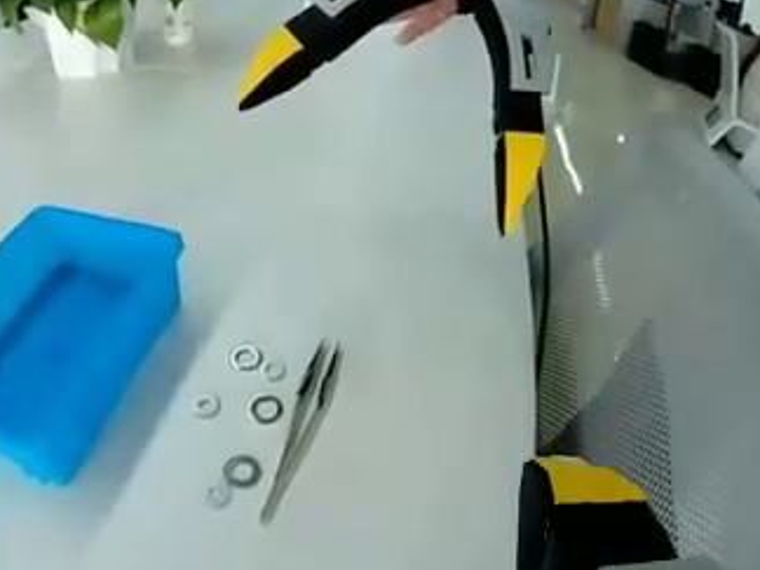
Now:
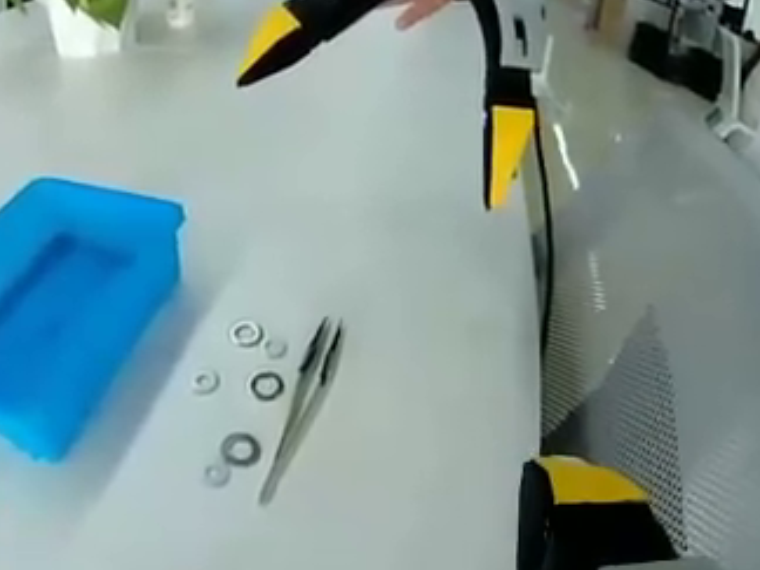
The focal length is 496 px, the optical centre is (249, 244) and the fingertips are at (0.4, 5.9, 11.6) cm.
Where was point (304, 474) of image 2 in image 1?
[304, 492]
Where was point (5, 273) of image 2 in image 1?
[11, 301]
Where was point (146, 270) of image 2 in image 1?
[147, 298]
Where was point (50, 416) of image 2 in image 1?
[57, 442]
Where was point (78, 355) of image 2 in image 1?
[83, 385]
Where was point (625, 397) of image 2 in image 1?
[619, 410]
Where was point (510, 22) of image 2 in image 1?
[518, 43]
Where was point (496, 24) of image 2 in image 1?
[504, 46]
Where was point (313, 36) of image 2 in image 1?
[315, 57]
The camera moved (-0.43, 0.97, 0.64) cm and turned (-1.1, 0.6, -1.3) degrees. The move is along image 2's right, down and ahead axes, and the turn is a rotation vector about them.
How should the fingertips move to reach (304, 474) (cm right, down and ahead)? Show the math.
Same point in image 1: (304, 492)
Lens distortion: too large to triangulate
Depth ≈ 21.8 cm
Right of the camera ≈ 2.6 cm
Down from the camera ≈ 11.0 cm
From the fingertips = (right, down, depth) - fingertips = (2.6, 11.0, 21.8) - (0.4, 5.9, 11.6) = (2.2, 5.1, 10.2) cm
Would closing now pinch that exact spot? no
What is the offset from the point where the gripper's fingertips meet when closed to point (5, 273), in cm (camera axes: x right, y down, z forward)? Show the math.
Same point in image 1: (11, 301)
Lens distortion: too large to triangulate
Depth ≈ 30.4 cm
Right of the camera ≈ -16.3 cm
Down from the camera ≈ 1.9 cm
From the fingertips = (right, down, depth) - fingertips = (-16.3, 1.9, 30.4) - (0.4, 5.9, 11.6) = (-16.7, -4.0, 18.8) cm
Would closing now pinch that exact spot? no
